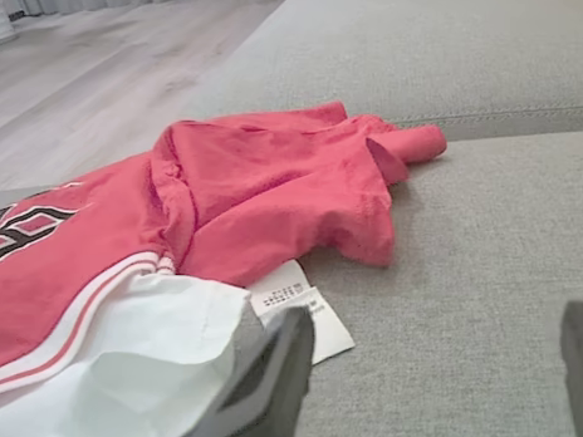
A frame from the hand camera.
**Determine the additional camera distance of the surface at (117, 29) over the surface at (577, 13).**
243 cm.

**Determine the additional camera distance of the surface at (217, 196) over the surface at (165, 315).**
7 cm.

**Determine the additional camera distance of the surface at (167, 4) over the surface at (25, 129).**
162 cm.

**I'm wondering how far the surface at (165, 315) is from the surface at (577, 13).**
69 cm.

**Checking: how far is the surface at (53, 134) from my camera right now?**
187 cm.

**Q: distance between the surface at (117, 29) and the surface at (167, 4)?**
51 cm.

